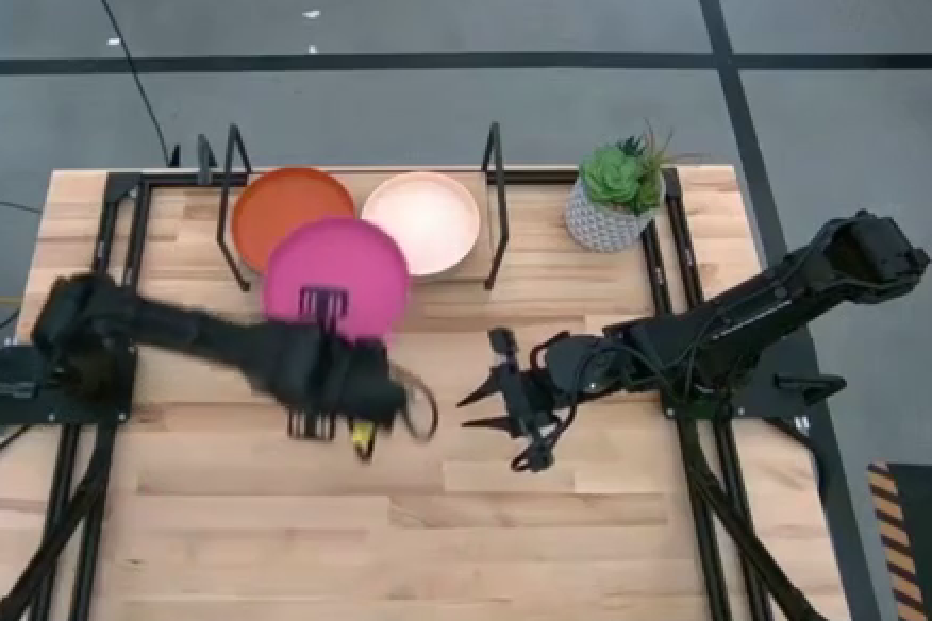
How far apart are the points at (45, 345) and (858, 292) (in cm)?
82.2
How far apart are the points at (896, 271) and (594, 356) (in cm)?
30.8
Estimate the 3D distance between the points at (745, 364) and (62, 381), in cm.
89.4
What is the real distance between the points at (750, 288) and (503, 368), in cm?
29.3
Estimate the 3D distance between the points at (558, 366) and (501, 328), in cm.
12.2
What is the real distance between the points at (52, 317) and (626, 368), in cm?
61.5
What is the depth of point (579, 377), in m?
0.732
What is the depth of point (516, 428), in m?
0.843
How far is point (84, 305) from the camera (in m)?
0.687
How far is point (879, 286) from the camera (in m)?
0.691
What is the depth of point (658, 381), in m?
0.769
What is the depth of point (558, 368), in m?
0.746
